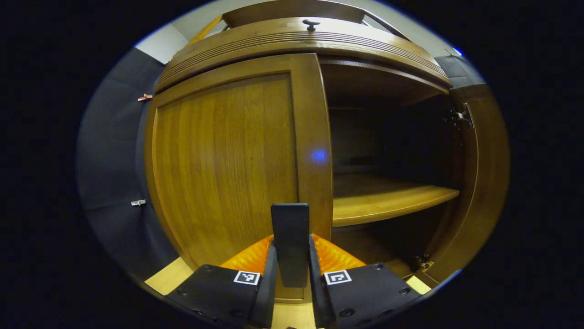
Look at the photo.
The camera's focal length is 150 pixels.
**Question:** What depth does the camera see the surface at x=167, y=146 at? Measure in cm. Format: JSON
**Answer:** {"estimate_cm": 15.3}

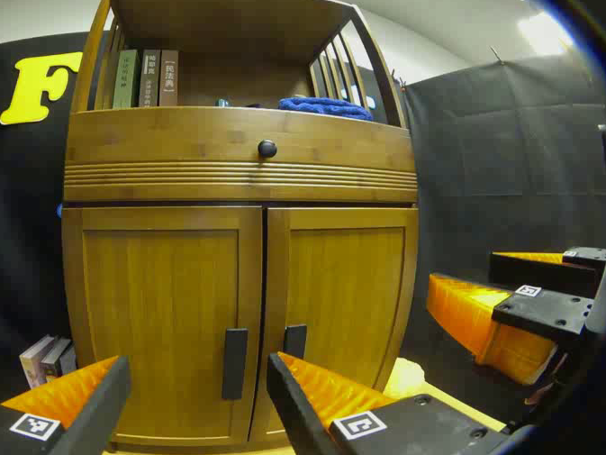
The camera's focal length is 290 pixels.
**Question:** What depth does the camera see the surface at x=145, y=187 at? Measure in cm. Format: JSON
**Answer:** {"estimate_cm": 33.2}

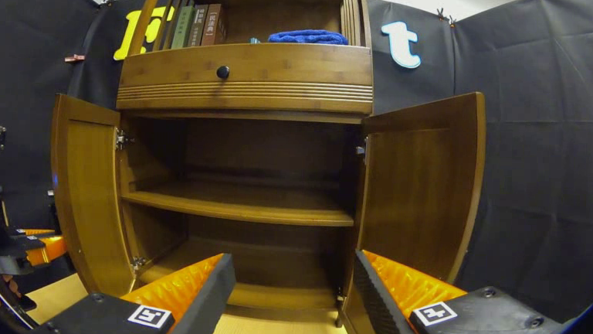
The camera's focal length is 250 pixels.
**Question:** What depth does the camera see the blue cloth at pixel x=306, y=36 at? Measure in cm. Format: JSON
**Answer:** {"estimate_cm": 49.6}

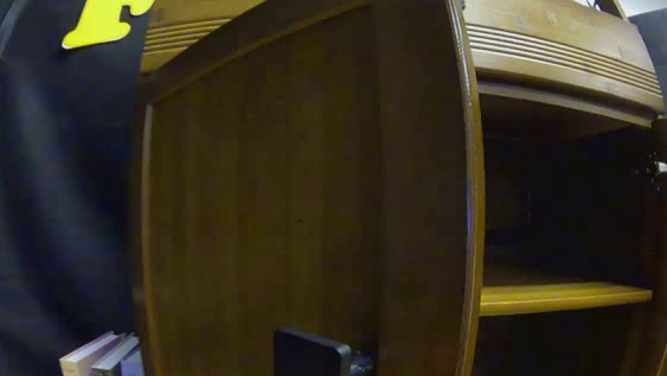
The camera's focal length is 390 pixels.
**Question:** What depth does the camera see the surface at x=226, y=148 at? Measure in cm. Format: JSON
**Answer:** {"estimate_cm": 22.1}

